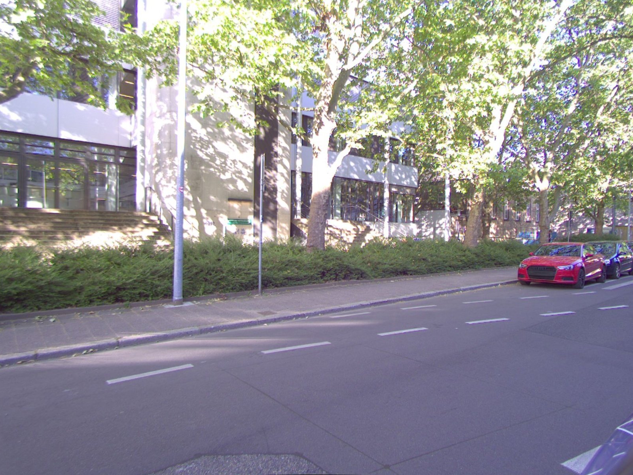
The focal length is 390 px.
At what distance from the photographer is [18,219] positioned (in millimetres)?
12653

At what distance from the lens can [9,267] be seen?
6.90 metres

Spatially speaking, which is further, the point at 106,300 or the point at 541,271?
the point at 541,271

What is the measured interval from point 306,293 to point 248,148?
35.2 feet

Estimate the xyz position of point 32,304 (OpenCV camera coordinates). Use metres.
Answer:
(-4.84, 1.09, 6.68)

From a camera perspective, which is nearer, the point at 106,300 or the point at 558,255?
the point at 106,300

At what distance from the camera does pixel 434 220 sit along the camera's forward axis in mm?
43807

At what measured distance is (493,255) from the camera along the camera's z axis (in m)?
17.1

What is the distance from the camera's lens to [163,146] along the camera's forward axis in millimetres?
16465

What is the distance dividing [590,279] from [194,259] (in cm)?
1377

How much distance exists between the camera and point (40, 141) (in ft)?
69.1

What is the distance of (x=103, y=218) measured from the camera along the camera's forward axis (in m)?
14.5

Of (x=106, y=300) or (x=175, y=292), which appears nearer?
(x=106, y=300)

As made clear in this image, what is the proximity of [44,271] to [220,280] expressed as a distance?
3.37 metres

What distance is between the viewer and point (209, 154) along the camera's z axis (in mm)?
17023

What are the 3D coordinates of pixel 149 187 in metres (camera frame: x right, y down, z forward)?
(-7.14, -2.04, 16.68)

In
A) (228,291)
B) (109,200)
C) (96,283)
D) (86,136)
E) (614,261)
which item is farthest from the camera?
(109,200)

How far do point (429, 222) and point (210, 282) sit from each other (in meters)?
38.6

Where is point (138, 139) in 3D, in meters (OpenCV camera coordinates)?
(-7.33, -3.89, 16.09)

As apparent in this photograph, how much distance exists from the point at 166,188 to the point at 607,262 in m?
17.1

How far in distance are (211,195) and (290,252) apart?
301 inches

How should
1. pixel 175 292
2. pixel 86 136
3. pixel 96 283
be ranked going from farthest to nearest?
pixel 86 136 → pixel 175 292 → pixel 96 283

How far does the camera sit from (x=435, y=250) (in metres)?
15.1
